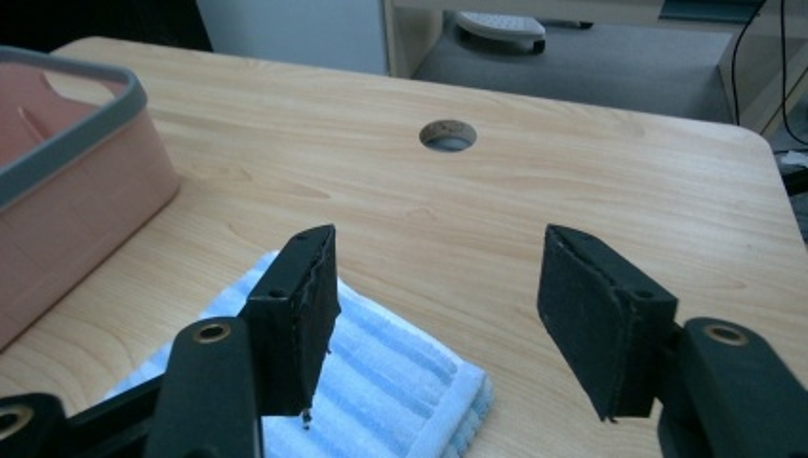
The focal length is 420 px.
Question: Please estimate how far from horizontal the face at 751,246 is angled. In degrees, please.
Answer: 0 degrees.

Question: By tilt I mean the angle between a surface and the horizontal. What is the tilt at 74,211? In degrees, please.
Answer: 83 degrees.

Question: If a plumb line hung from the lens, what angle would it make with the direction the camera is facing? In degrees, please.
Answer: 43 degrees.

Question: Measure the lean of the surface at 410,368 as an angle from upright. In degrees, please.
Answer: 72 degrees.

